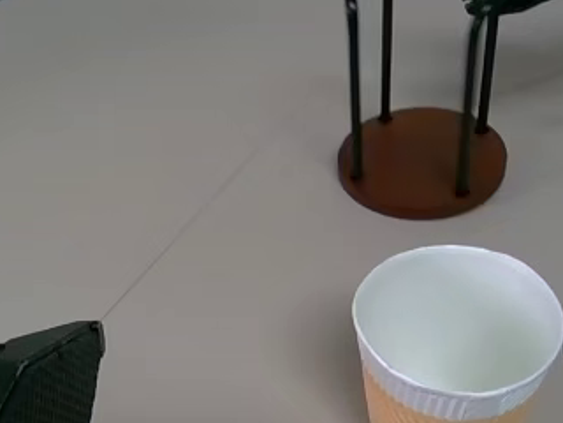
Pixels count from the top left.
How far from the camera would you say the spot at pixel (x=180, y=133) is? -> Estimated at 0.492 metres.
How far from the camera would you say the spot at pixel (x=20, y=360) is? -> Estimated at 0.075 metres.
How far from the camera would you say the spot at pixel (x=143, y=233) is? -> Estimated at 0.412 metres.
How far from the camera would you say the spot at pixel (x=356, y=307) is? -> Estimated at 0.237 metres.
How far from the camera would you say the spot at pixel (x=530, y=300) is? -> Estimated at 0.246 metres.
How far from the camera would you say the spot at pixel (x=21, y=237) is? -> Estimated at 0.419 metres.
